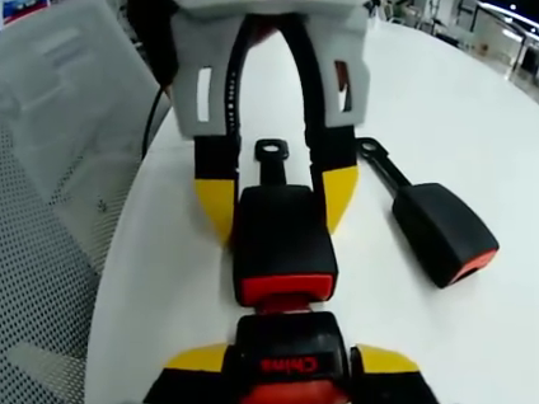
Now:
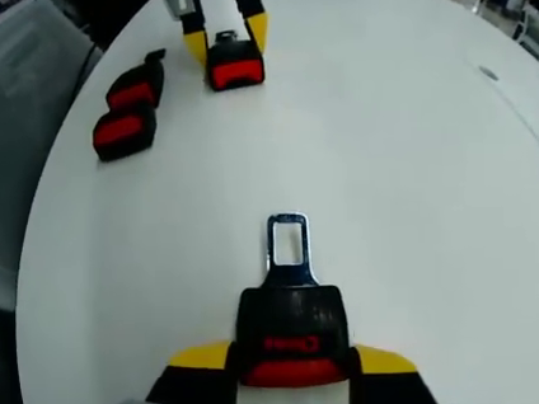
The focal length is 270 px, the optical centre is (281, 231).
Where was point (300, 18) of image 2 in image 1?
[440, 129]
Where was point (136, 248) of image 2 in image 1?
out of view
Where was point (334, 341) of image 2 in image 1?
on the gripper
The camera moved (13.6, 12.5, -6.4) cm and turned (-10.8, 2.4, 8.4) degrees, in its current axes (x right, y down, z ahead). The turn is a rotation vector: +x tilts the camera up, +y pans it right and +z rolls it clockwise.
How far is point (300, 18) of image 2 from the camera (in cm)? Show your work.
Match in image 1: (440, 129)
Lens distortion: too large to triangulate
Depth by eye ≈ 32.3 cm
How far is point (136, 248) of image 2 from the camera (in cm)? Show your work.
Match in image 1: out of view, so can't triangulate
Depth by eye ≈ 15.3 cm
